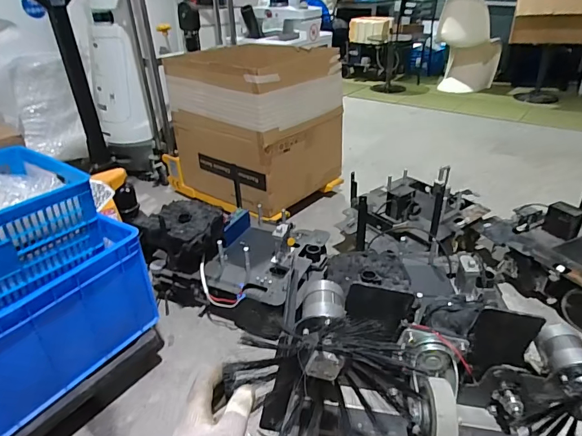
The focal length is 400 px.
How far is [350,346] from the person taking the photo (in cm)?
45.0

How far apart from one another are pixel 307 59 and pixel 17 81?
50.02 inches

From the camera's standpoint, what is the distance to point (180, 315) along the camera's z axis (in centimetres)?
137.7

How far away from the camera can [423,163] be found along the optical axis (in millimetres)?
2495

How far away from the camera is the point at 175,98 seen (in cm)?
183.7

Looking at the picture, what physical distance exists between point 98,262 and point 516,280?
4.289ft

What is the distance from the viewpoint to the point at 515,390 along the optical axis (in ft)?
1.934

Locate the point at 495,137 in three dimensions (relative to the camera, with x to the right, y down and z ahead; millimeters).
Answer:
(1287, -508, 2527)

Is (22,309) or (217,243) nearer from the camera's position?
(22,309)

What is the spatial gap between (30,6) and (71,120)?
482 millimetres

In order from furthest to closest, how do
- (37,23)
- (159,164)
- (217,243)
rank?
(159,164) > (37,23) > (217,243)

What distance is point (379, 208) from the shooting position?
1569 mm

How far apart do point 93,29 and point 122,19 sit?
175 mm

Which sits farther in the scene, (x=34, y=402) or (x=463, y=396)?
(x=34, y=402)

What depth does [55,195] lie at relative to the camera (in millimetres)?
873

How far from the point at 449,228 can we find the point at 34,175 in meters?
1.324

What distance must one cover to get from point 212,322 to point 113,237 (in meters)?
0.475

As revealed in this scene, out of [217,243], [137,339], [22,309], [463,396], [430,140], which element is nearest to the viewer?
[463,396]

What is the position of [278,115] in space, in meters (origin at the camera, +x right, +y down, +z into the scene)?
(-0.047, -0.399, 1.570)

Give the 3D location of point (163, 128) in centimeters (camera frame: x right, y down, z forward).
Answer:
(-65.9, -46.4, 207.7)

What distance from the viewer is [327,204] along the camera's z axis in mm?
1989

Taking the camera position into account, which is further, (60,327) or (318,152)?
(318,152)

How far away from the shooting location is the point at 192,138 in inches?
75.66
